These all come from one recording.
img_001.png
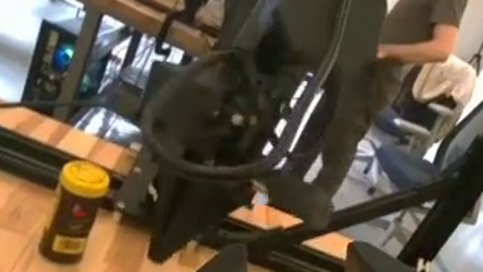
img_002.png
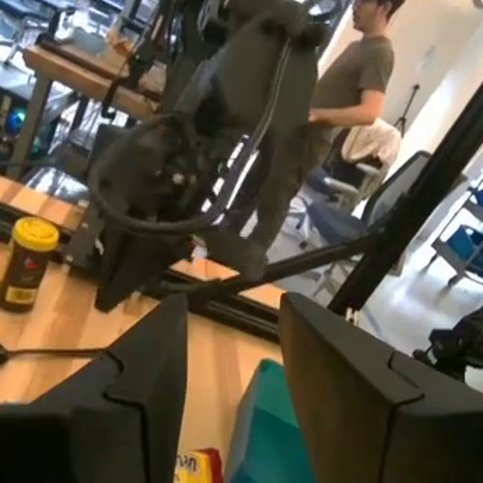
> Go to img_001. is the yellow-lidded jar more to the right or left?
left
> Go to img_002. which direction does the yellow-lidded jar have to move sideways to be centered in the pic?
right
